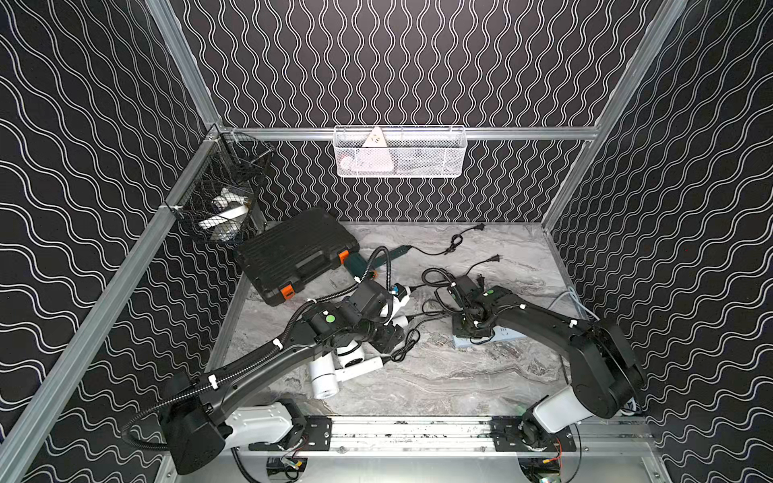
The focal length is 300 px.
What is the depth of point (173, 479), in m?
0.704
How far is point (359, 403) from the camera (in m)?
0.812
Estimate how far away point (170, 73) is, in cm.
76.6
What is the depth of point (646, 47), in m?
0.760
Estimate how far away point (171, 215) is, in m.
0.711
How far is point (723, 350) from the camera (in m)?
0.584
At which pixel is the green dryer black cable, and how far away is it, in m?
(456, 240), 1.174 m
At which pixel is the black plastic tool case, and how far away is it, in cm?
(280, 259), 102.4 cm
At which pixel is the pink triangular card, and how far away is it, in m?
(375, 155), 0.874 m
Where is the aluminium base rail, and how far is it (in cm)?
(356, 436), 76.8 cm
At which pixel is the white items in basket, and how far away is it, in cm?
(232, 209), 77.7 cm
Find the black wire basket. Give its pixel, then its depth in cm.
(215, 204), 85.4 cm
